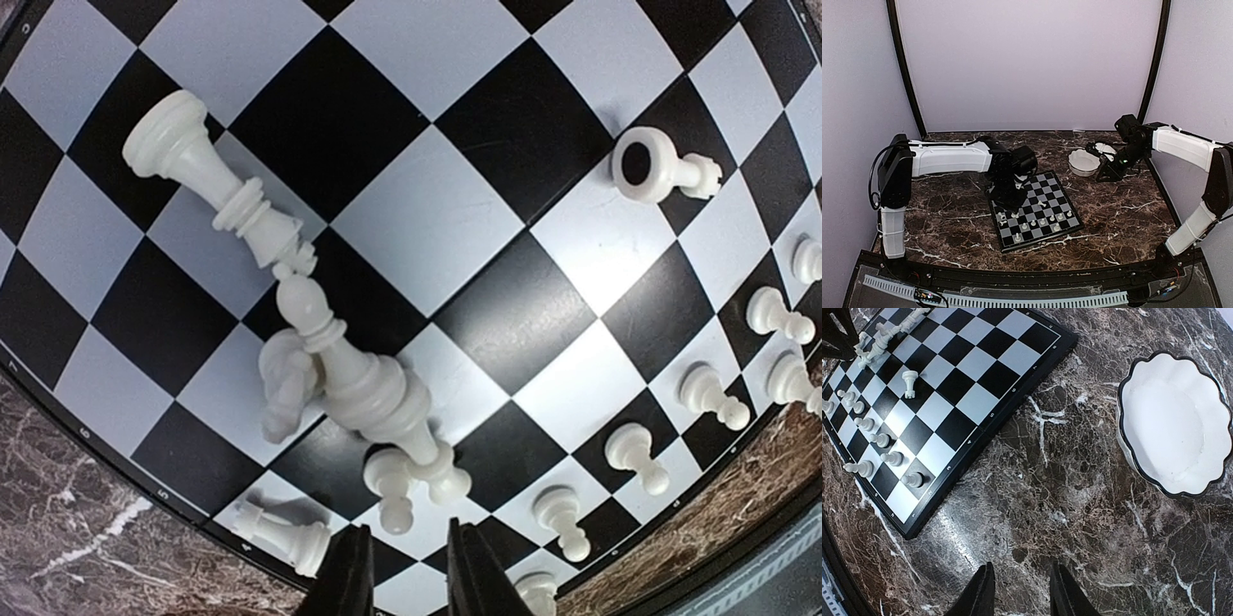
In which lateral direction, left or right, does the board at x=514, y=128 sit relative to the gripper?
Answer:
right
Along the viewing direction, how far away is the board at x=514, y=128 in m?
Answer:
0.090
If I want the jaws centered on the board at x=514, y=128 vertically in the wrist view, how far up or down do I go in m?
Answer:
up: 0.087
